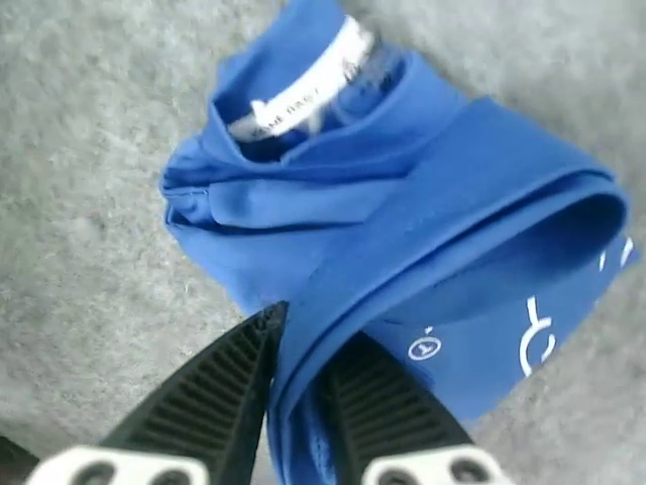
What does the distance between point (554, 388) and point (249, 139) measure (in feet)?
0.638

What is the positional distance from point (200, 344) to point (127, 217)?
71 mm

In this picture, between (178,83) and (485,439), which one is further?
(485,439)

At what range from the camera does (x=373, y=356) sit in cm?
10.8

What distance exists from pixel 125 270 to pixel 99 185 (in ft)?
0.132

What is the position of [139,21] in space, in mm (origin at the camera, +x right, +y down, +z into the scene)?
(-69, -79, 162)

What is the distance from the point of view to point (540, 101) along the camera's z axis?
0.565 ft

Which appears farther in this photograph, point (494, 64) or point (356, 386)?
point (494, 64)

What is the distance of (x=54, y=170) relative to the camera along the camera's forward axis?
18.6 centimetres

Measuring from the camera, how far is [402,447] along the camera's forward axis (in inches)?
3.19

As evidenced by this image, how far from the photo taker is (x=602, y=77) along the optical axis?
169 millimetres

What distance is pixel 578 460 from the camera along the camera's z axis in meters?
0.256

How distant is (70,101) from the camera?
17.5cm

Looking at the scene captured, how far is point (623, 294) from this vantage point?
20.9cm

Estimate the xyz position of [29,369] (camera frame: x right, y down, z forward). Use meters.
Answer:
(-0.154, 0.064, 0.232)

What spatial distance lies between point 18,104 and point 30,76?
13mm

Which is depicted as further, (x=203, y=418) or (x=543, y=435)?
(x=543, y=435)
